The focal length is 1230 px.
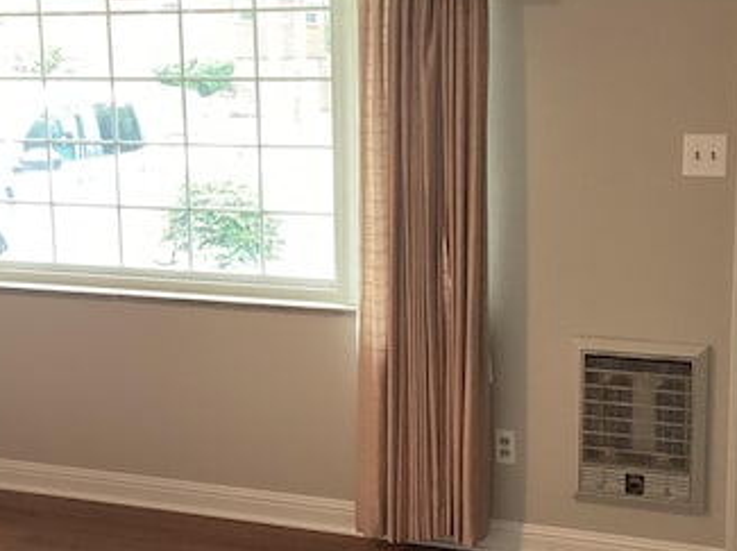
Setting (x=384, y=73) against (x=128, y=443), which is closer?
(x=384, y=73)

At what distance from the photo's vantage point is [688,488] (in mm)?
3491

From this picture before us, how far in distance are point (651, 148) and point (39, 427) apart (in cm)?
235

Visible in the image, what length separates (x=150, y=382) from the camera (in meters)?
4.16

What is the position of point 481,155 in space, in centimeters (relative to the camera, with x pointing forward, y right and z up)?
(348, 32, 34)

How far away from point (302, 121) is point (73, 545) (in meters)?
1.53

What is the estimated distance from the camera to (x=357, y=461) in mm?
3814

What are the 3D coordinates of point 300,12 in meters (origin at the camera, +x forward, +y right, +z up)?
(3.88, -0.21, 0.83)

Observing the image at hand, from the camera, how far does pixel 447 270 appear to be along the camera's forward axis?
3.55m

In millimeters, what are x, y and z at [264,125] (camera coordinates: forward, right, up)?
(3991, -336, 484)

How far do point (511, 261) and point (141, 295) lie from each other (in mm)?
1292

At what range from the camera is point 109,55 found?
4.15 m

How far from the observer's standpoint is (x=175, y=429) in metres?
4.14

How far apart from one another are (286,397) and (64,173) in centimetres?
114

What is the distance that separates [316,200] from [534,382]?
3.05 ft

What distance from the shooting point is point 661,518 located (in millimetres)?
3539

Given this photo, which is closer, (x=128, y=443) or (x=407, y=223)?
(x=407, y=223)

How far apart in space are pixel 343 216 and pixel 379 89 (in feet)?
1.67

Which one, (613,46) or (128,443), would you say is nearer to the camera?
(613,46)

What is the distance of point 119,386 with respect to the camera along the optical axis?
4.21 metres

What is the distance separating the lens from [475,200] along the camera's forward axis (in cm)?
348
